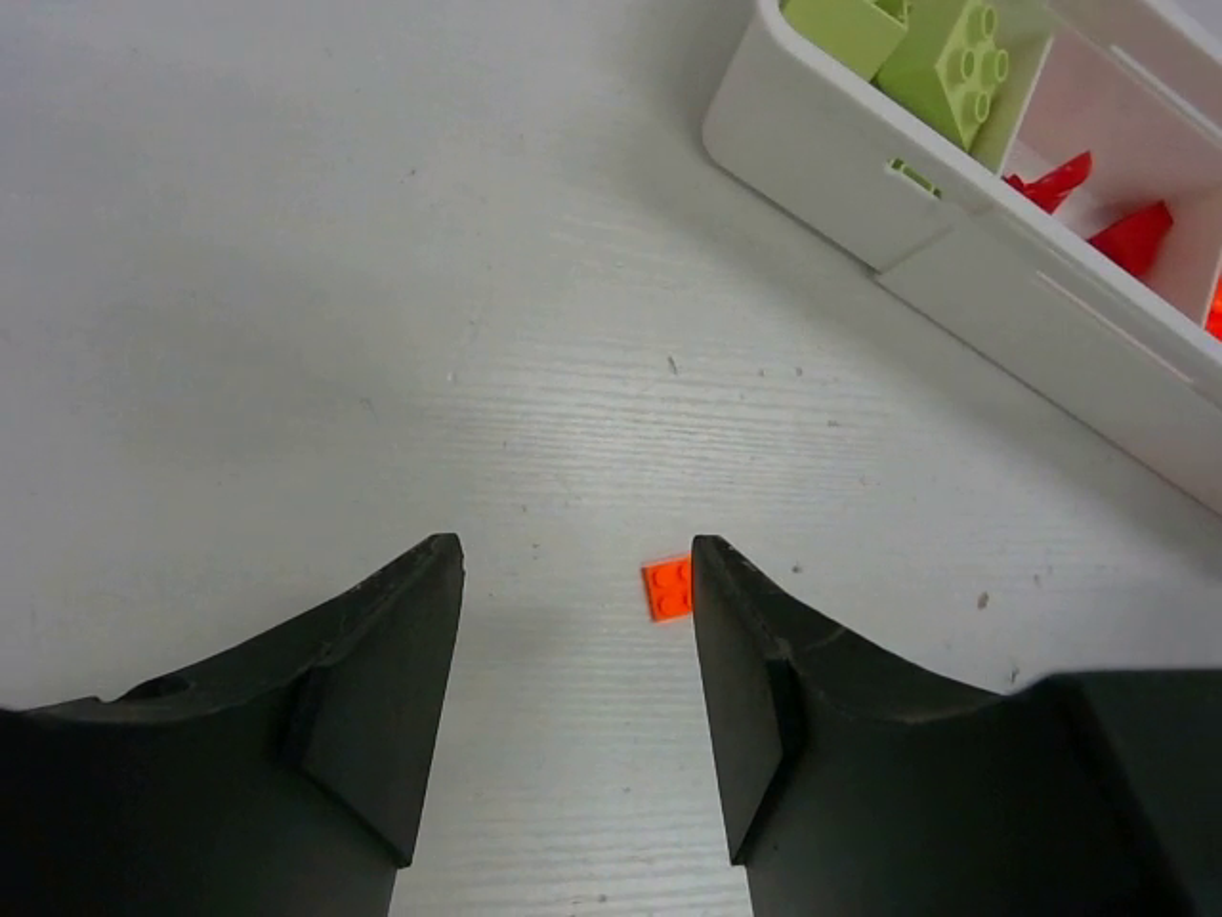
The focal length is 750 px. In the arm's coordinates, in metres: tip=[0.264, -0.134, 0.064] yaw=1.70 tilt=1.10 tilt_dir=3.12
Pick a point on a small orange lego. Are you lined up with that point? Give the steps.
Small orange lego: at (669, 577)
Spot straight below the gripper: (533, 568)
Offset right in the picture ≈ 0.039 m
Offset up in the picture ≈ -0.002 m
Picture right, in the arm's axes = (cos(yaw), sin(yaw)) = (cos(1.70), sin(1.70)) = (-0.129, 0.992)
Picture up, in the arm's axes = (-sin(yaw), cos(yaw)) = (-0.992, -0.129)
Move = offset right × picture right + offset up × picture up = 0.039 × (-0.129, 0.992) + (-0.002) × (-0.992, -0.129) = (-0.003, 0.039) m
New position = tip + move = (0.264, -0.134) + (-0.003, 0.039) = (0.261, -0.095) m
Distance to move = √((-0.003)² + 0.039²) = 0.039 m
Lined up (within 0.02 m)? 0.039 ≥ 0.02, so no
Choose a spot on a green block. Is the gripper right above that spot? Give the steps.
Green block: at (860, 33)
Spot straight below the gripper: (533, 568)
Offset right in the picture ≈ 0.079 m
Offset up in the picture ≈ 0.144 m
Picture right, in the arm's axes = (cos(yaw), sin(yaw)) = (cos(1.70), sin(1.70)) = (-0.129, 0.992)
Picture up, in the arm's axes = (-sin(yaw), cos(yaw)) = (-0.992, -0.129)
Move = offset right × picture right + offset up × picture up = 0.079 × (-0.129, 0.992) + 0.144 × (-0.992, -0.129) = (-0.153, 0.060) m
New position = tip + move = (0.264, -0.134) + (-0.153, 0.060) = (0.111, -0.074) m
Distance to move = √((-0.153)² + 0.060²) = 0.164 m
Lined up (within 0.02 m)? 0.164 ≥ 0.02, so no
